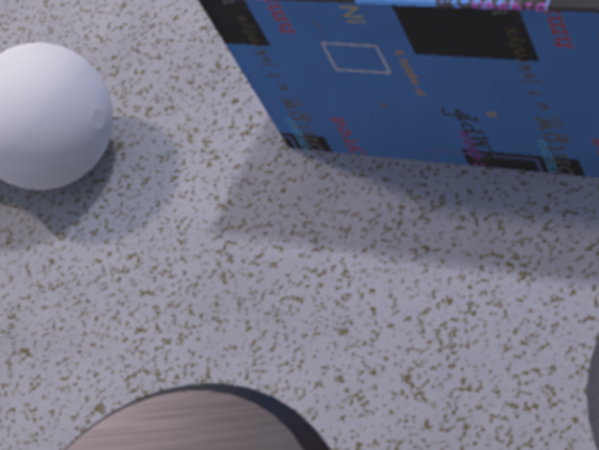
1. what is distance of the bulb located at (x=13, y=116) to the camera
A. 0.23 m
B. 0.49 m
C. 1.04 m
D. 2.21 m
B. 0.49 m
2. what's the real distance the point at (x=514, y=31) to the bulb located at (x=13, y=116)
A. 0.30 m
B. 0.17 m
B. 0.17 m
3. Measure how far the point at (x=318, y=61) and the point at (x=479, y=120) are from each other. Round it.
0.05 m.
